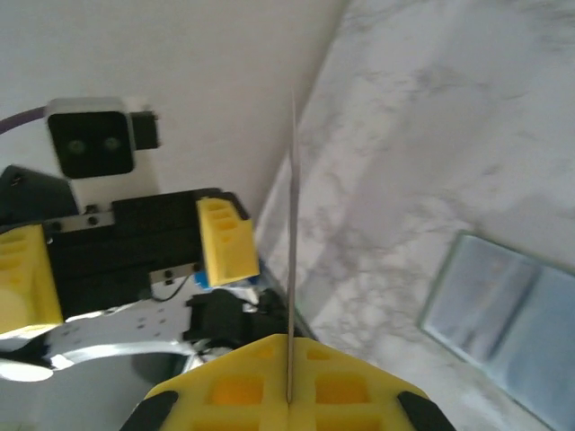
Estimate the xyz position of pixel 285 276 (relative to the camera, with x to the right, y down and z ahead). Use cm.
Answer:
(-0.3, 9.8, 60.0)

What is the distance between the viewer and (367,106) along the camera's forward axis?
529 mm

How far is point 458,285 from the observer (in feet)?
1.053

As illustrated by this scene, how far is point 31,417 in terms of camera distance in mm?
1600

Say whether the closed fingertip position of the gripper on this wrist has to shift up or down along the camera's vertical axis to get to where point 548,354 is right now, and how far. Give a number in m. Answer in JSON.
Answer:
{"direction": "down", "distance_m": 0.057}

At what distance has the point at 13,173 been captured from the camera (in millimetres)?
266

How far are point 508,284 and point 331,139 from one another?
0.379 m

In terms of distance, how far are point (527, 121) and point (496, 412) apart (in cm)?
24.2

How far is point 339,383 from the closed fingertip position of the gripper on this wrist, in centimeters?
2.4

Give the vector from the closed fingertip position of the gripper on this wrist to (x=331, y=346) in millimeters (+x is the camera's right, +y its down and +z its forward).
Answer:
(56, 126, 355)

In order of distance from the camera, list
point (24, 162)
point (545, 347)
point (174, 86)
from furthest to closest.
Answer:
point (174, 86)
point (24, 162)
point (545, 347)

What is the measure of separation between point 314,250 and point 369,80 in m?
0.277

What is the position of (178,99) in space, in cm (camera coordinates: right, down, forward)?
(-20.6, -22.5, 66.5)

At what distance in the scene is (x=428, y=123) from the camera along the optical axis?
41.1cm

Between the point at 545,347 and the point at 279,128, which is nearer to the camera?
the point at 545,347

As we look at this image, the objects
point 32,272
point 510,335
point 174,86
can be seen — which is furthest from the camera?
point 174,86

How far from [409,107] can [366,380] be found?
439 millimetres

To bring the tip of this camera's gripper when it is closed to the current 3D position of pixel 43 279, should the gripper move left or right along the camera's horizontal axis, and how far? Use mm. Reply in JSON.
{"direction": "left", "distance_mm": 127}

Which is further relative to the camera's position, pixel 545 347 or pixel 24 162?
pixel 24 162

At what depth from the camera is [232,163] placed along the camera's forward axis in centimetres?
74.5

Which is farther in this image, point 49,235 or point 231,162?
point 231,162

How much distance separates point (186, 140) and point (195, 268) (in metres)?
0.505

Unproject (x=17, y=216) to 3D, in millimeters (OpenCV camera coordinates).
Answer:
(-198, -1, 257)

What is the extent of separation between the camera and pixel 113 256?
0.223 metres

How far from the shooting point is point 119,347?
44.7 centimetres

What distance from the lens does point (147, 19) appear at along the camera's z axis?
1.984ft

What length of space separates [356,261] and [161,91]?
1.560 feet
